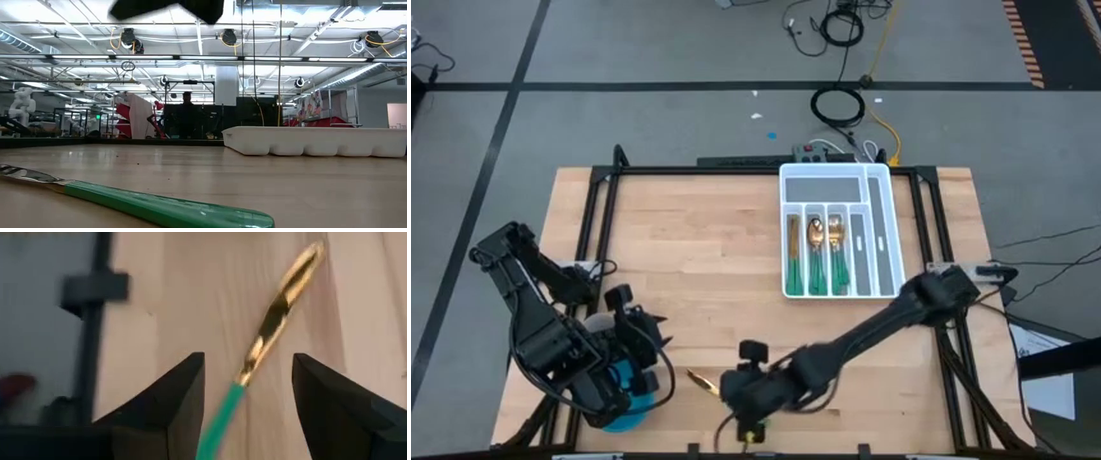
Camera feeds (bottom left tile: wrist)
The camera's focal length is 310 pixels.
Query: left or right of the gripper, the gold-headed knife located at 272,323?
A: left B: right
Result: B: right
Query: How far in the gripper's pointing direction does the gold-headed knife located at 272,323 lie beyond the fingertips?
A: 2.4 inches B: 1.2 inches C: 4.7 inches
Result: C: 4.7 inches
